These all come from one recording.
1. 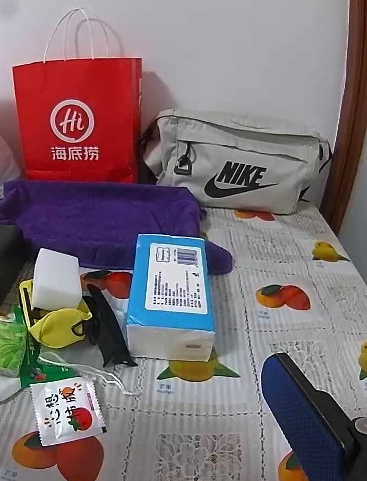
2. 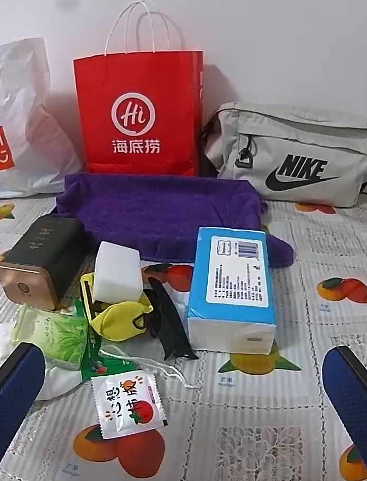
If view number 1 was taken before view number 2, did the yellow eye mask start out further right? no
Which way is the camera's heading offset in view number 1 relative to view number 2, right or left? right
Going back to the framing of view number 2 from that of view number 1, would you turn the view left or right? left
